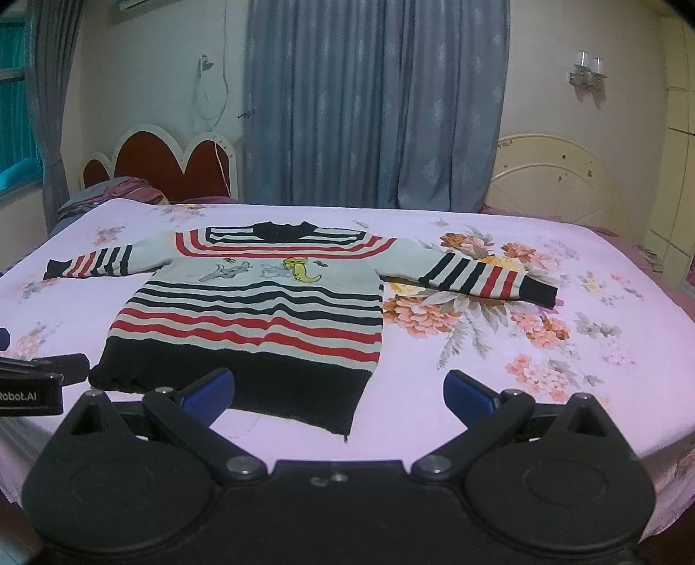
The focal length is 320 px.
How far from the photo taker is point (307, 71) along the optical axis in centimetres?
157.9

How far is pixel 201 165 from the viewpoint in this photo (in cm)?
188.6

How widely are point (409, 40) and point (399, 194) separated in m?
1.00

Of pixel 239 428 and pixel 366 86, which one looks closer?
pixel 239 428

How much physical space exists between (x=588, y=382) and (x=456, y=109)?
5.932ft

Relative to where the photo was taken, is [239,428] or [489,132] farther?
[489,132]

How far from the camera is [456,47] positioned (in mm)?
1429

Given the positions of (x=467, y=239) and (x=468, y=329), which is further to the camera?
(x=467, y=239)

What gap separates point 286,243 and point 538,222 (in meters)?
0.82

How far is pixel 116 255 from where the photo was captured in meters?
0.63

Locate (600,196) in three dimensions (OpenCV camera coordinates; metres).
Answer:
(1.995, -0.758, 1.819)

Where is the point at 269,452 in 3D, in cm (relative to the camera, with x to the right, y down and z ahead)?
(-7.2, 15.5, 28.2)

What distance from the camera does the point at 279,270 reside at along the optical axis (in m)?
0.61

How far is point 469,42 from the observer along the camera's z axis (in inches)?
54.67

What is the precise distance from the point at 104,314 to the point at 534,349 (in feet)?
2.33

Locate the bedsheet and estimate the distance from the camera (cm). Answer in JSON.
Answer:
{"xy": [416, 395], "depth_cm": 35.9}

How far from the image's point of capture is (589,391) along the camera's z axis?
34.0 centimetres

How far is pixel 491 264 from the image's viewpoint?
2.187 feet
